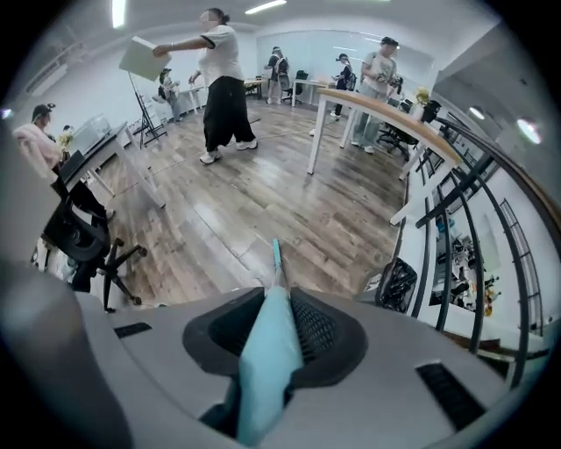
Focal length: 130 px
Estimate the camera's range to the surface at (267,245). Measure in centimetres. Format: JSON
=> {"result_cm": 84.7}
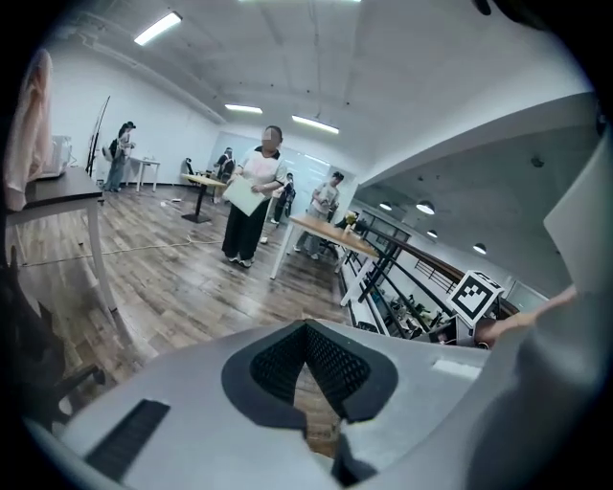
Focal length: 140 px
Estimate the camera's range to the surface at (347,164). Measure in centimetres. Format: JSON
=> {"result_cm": 406.8}
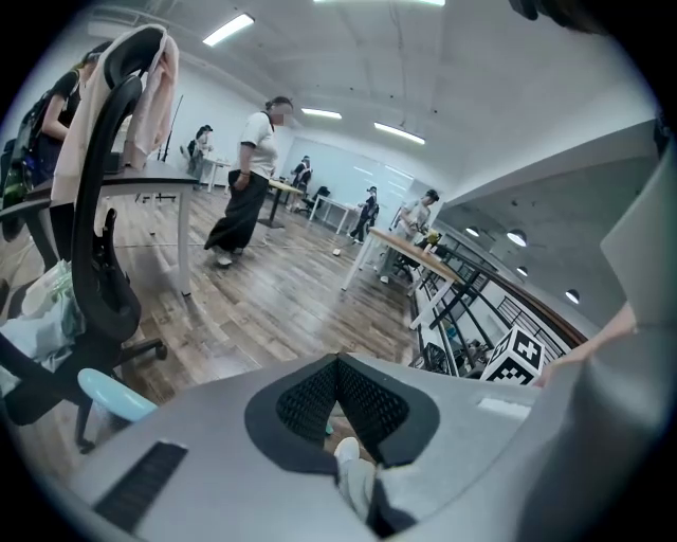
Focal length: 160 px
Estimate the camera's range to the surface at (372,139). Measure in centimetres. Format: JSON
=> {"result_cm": 384.8}
